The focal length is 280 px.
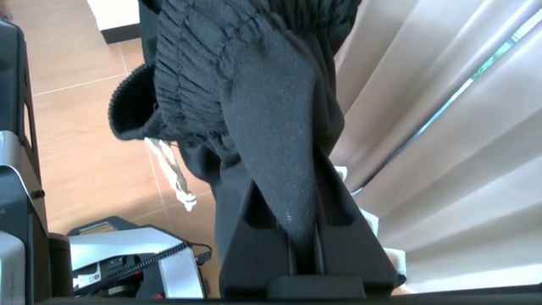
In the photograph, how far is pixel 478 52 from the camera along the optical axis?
0.573 m

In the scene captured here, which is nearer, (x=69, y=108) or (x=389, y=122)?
(x=389, y=122)

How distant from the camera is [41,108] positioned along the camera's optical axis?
135.1 cm

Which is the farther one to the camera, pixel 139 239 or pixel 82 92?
pixel 82 92

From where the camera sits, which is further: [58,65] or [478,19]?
[58,65]

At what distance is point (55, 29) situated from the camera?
1.617 meters

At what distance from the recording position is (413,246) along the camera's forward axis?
105.4cm

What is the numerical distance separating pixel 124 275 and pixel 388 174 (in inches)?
36.55

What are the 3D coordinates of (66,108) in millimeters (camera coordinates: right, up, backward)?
(-1032, 223, -1365)

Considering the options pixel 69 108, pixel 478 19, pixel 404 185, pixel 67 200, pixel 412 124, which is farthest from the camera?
pixel 69 108

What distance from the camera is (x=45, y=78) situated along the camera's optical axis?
4.725ft

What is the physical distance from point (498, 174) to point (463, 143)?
0.132 metres

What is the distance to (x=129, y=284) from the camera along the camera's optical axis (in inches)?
34.42

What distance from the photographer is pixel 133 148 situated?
51.16 inches

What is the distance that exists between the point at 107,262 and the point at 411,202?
3.381ft

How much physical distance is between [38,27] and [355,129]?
191.8 centimetres

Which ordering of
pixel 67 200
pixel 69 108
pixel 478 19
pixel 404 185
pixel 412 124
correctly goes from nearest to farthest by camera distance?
pixel 478 19, pixel 412 124, pixel 404 185, pixel 67 200, pixel 69 108

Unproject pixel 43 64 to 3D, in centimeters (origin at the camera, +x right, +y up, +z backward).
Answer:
(-124.8, 48.5, -148.1)

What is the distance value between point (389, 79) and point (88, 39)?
169.7cm

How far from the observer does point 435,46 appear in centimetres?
70.1

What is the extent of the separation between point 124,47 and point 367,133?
57.54 inches

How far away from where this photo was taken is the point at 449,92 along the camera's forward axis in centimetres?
66.5

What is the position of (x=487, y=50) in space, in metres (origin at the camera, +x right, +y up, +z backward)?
(0.444, 0.210, -0.556)
